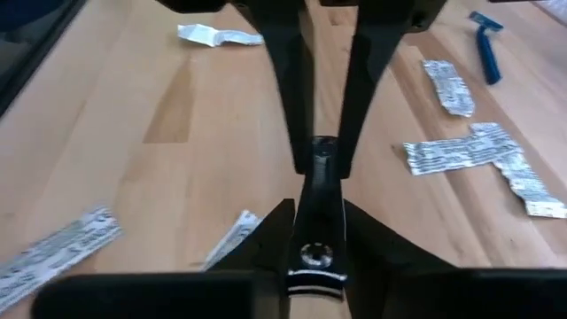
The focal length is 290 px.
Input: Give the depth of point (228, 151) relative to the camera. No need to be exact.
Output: Roughly 20 cm.
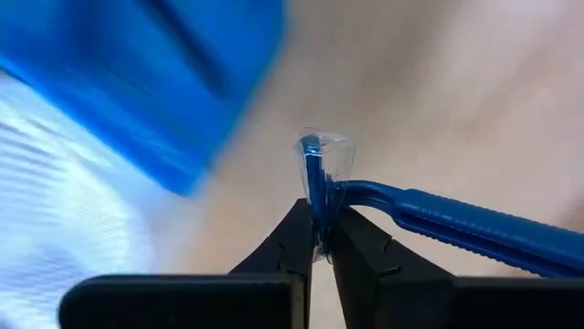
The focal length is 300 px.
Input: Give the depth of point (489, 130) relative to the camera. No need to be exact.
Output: Roughly 16 cm.
